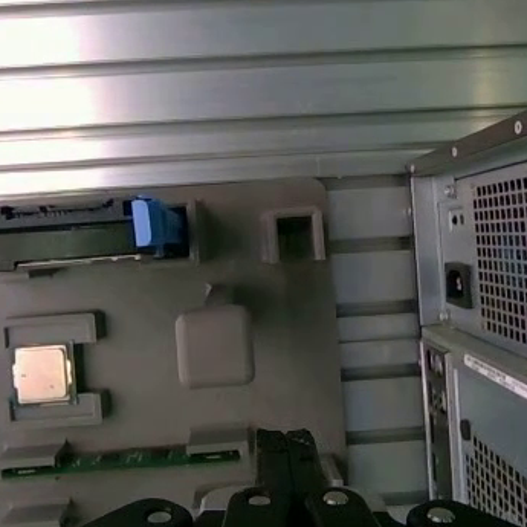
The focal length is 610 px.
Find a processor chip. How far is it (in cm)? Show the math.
Position in the image: (42, 367)
Opposite edges: (14, 375), (71, 375)
Apparent size = 71 − 14 = 57 px
Actual size ≈ 3.3 cm
Depth = focal length × actual size / apparent size = 610 × 3.3 / 57 = 35.3 cm
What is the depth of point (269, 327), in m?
0.368
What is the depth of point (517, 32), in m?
0.384
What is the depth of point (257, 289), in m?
0.369
